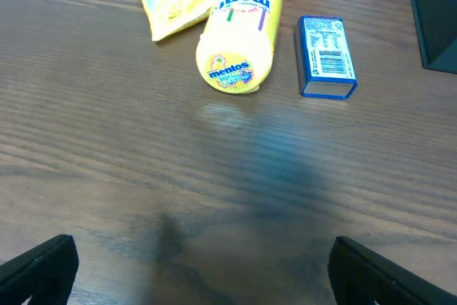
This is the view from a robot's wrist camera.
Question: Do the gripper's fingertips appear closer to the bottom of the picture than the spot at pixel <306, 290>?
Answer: no

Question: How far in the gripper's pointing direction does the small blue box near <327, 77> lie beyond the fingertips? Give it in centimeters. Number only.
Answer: 14.3

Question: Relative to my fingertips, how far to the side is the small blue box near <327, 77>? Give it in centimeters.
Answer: 9.8 right

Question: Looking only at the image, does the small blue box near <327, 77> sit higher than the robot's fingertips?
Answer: yes

